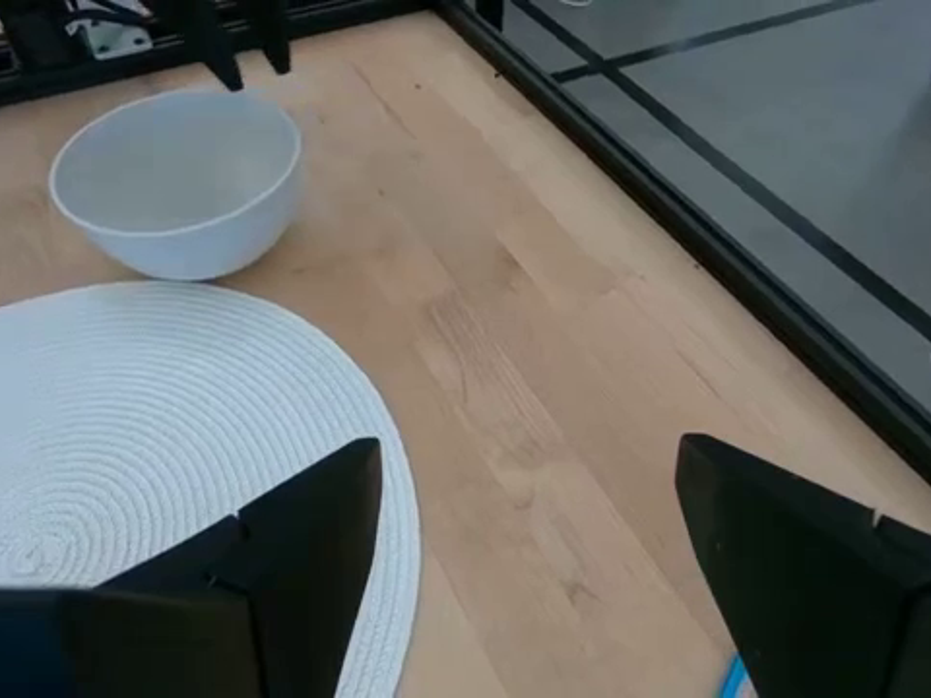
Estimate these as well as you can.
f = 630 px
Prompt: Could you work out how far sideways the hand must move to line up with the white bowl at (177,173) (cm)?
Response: That's 21.5 centimetres to the left.

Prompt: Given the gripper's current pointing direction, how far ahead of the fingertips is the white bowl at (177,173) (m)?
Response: 0.362 metres from the fingertips.

